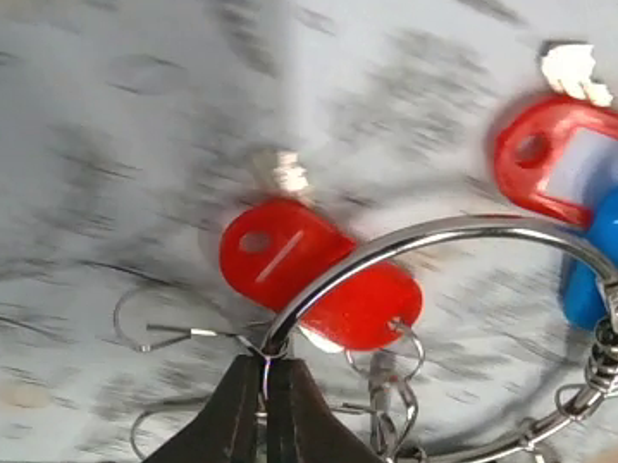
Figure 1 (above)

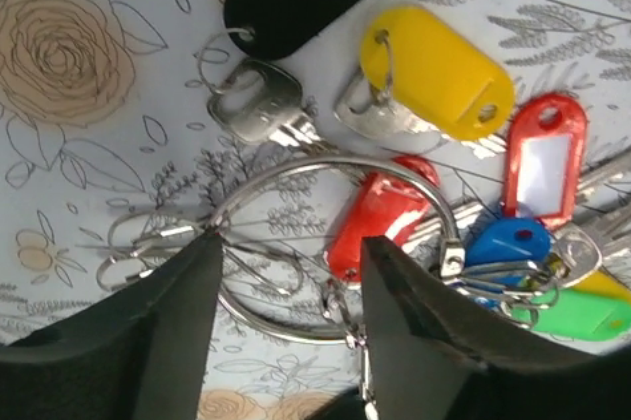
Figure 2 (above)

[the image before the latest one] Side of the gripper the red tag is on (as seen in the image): right
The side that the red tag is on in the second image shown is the right.
